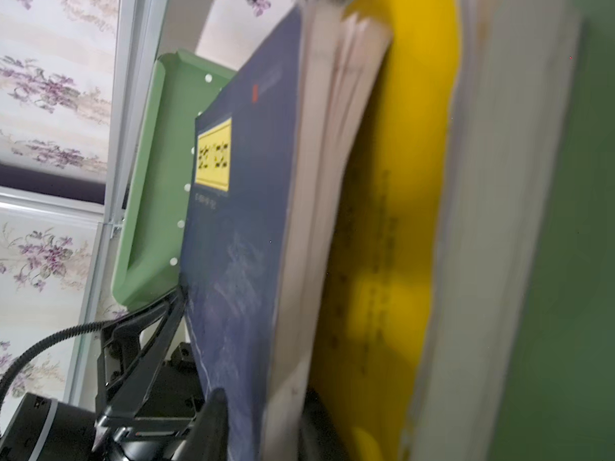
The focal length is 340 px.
### Is point (334, 454) set back farther from the camera than point (173, 206)?
no

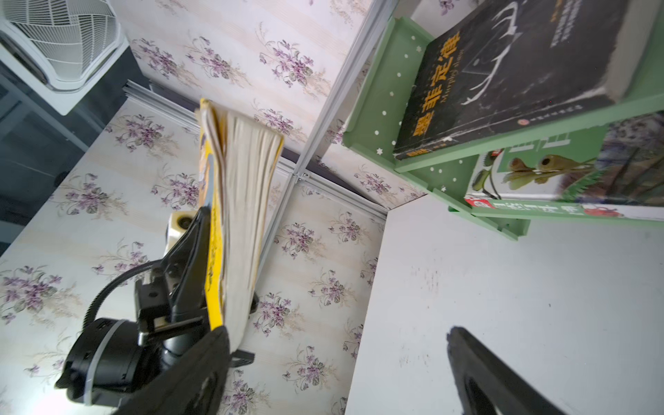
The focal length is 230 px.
### Is point (287, 369) set back farther from the camera than point (571, 284)?
yes

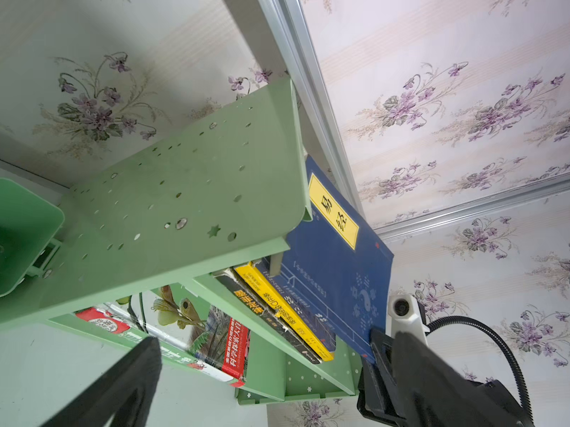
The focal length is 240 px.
### Is point (486, 80) set back farther from the camera than point (155, 193)?
yes

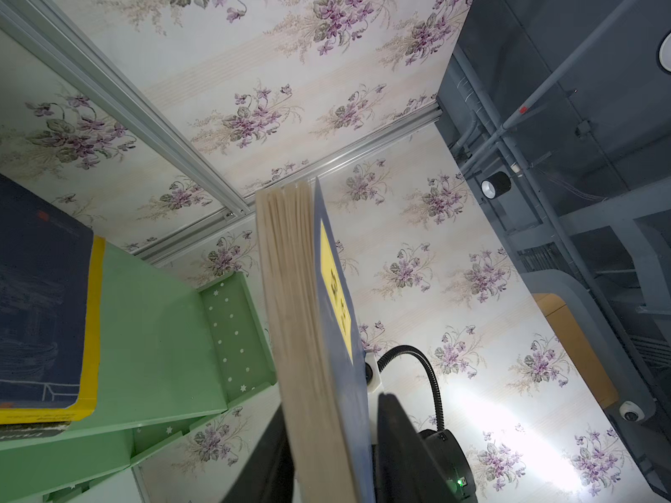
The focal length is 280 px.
### Is point (472, 334) set back farther from the camera than point (199, 55)?
yes

